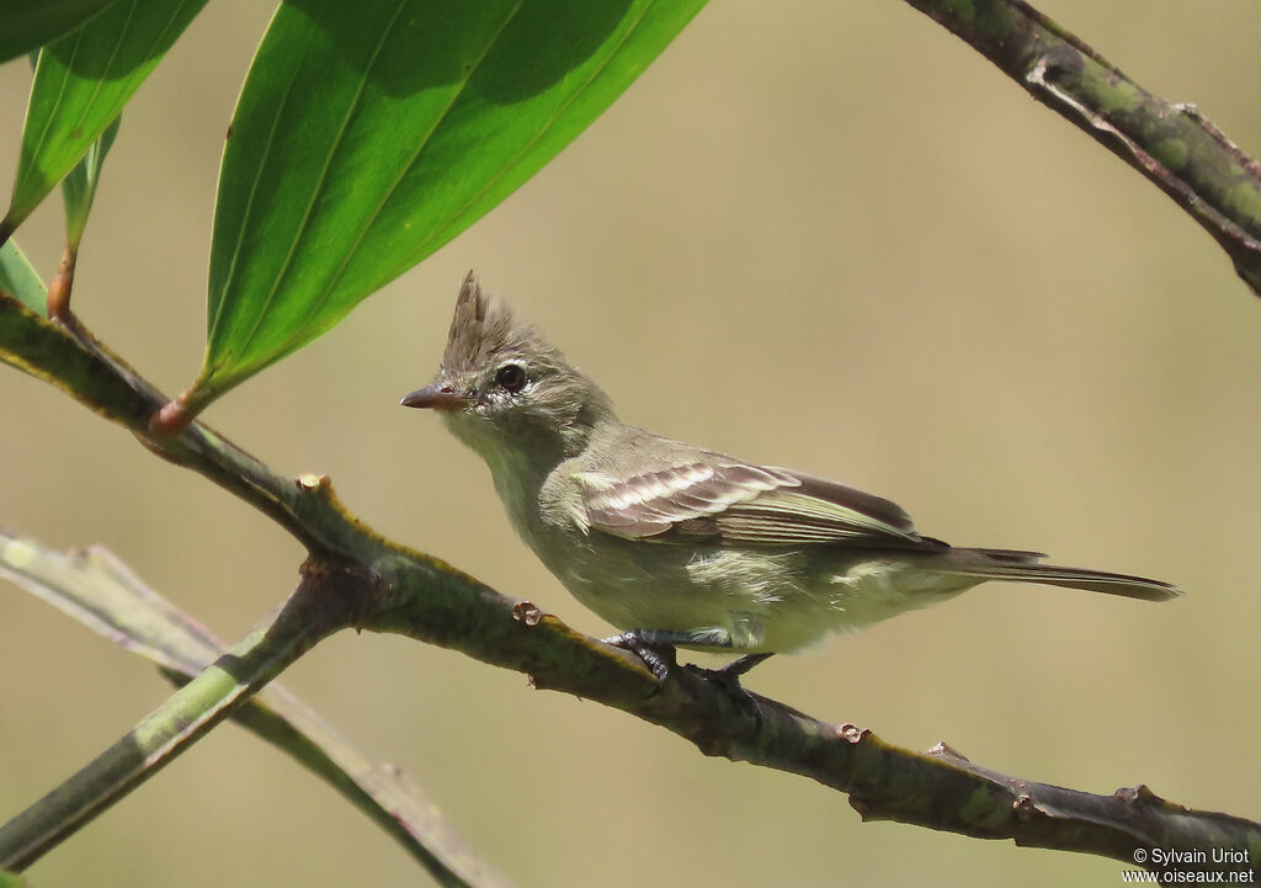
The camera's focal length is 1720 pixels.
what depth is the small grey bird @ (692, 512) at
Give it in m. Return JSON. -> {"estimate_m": 0.302}
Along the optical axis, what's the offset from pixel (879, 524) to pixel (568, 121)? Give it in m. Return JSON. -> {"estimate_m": -0.115}
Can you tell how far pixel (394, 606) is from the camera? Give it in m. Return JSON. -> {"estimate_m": 0.189}
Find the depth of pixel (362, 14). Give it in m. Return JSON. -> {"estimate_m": 0.176}
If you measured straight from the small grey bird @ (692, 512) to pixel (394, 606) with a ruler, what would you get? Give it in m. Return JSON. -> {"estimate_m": 0.119}
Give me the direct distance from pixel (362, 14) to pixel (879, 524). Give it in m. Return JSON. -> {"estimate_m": 0.153}
